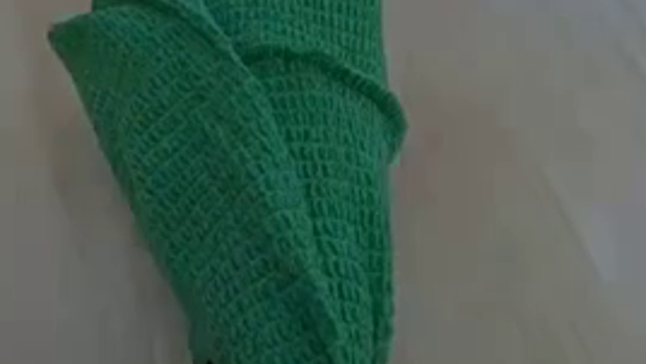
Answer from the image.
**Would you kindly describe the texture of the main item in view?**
It has a knitted or woven-looking texture with rows of small raised stitches.

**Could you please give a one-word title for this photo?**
Fabric

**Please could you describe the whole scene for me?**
A folded or wrapped piece of green textured material lies on a pale, plain surface. The lighting is dim and the picture is a little blurry. Nothing else is clearly visible around it.

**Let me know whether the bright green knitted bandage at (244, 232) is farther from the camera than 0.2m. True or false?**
false

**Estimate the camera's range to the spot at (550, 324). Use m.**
0.138

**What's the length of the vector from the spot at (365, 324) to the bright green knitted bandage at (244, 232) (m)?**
0.018

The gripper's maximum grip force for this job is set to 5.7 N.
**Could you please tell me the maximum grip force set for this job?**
5.7 N

